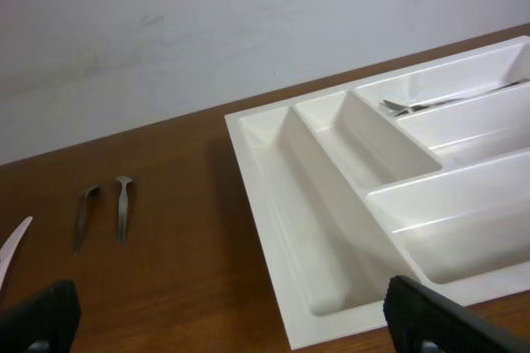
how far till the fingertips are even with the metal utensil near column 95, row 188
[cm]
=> 34.7 centimeters
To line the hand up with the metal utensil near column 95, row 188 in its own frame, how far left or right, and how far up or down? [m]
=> 0.204 meters to the left and 0.147 meters down
